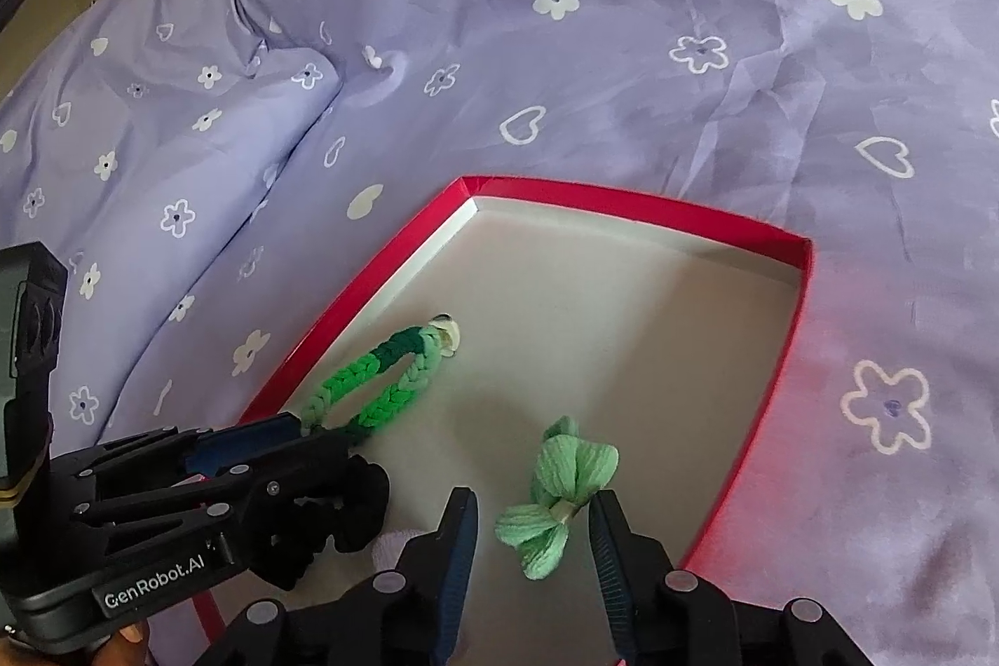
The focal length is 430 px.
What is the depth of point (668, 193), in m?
0.211
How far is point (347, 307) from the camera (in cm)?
22.8
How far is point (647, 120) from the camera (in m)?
0.230
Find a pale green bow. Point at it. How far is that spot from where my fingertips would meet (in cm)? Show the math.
Where the fingertips would meet: pixel (528, 508), depth ~ 12.9 cm
Pale green bow: pixel (571, 470), depth ~ 13.9 cm
Ahead = object depth - fingertip depth = 13.9 - 12.9 = 1.0 cm
Right of the fingertips ~ 1.4 cm
Down from the fingertips ~ -1.0 cm
Distance = sqrt(ahead**2 + right**2 + down**2) = sqrt(1.0**2 + 1.4**2 + (-1.0)**2) = 2.0 cm
